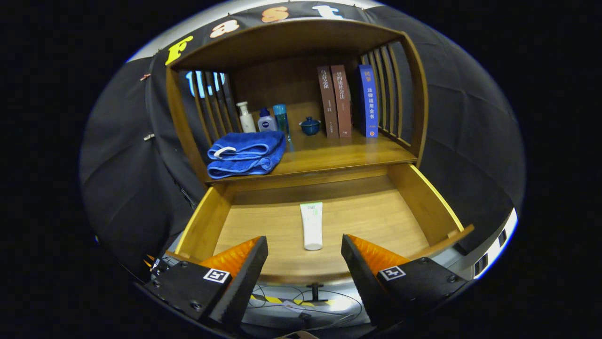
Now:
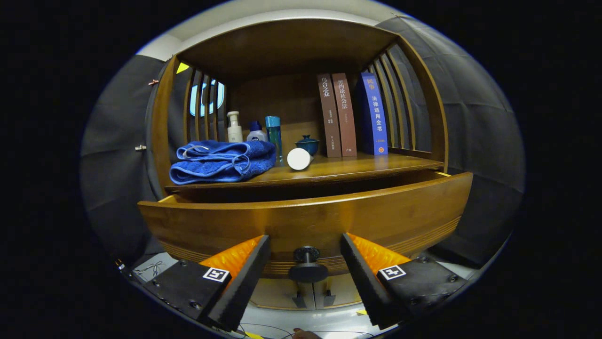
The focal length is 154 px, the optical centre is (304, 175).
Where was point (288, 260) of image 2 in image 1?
hidden
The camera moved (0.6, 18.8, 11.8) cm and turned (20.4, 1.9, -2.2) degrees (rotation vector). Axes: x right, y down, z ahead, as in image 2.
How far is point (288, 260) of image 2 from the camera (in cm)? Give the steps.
Same point in image 1: hidden, so can't triangulate
Depth: about 14.5 cm
